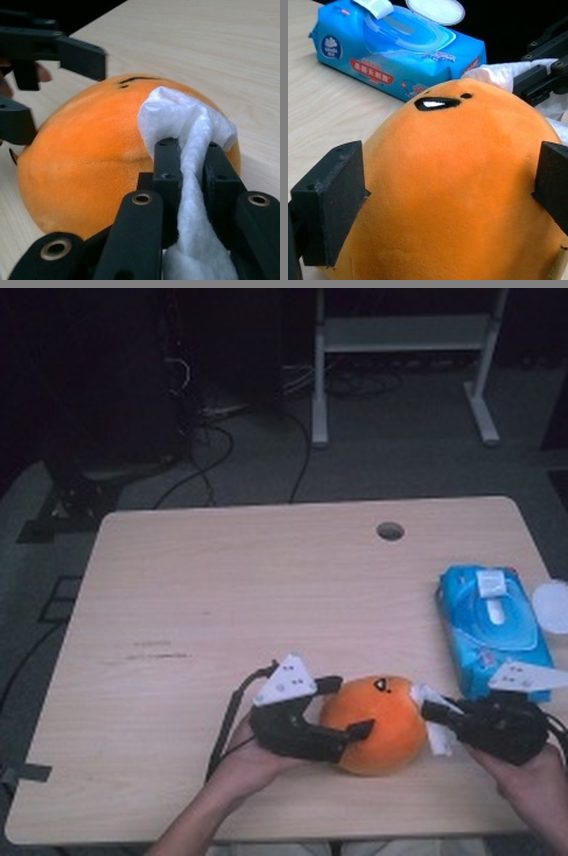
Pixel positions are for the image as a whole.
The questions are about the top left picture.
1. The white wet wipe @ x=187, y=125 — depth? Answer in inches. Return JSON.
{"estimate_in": 4}
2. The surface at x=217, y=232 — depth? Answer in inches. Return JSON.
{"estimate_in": 3}
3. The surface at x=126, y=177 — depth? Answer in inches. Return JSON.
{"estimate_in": 4}
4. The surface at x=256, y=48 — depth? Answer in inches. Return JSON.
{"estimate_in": 12}
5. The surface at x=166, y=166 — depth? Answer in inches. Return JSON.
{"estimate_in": 3}
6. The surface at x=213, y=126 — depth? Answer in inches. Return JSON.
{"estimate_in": 4}
